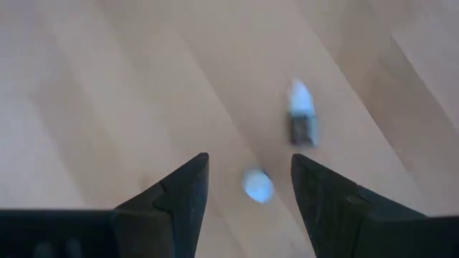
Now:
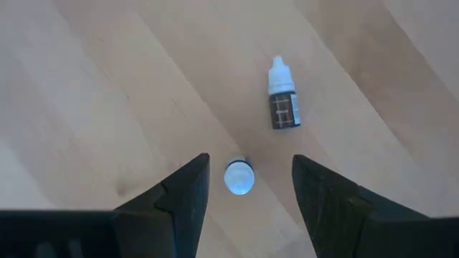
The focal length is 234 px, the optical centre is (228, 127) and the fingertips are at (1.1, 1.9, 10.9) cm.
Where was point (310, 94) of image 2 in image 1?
[327, 119]
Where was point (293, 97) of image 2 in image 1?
[313, 120]
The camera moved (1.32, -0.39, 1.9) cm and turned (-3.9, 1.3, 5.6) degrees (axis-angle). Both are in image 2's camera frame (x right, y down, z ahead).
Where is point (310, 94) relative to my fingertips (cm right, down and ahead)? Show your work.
Same point in image 1: (327, 119)
Lens distortion: small
Corrected for the turn = (327, 119) rotated by (3.9, -1.3, -5.6) degrees = (319, 94)
Shift in x = 319 - 310 = 9 px, too small to triangulate
Depth by eye ≈ 16.6 cm
Right of the camera = (x - centre x) * depth / focal length = (310 - 228) * 16.6 / 234 = 5.8 cm
Down from the camera = (y - centre y) * depth / focal length = (94 - 127) * 16.6 / 234 = -2.3 cm
From the fingertips = (right, down, depth) - fingertips = (5.8, -2.3, 16.6) - (1.1, 1.9, 10.9) = (4.7, -4.2, 5.7) cm
Between the fingers? no
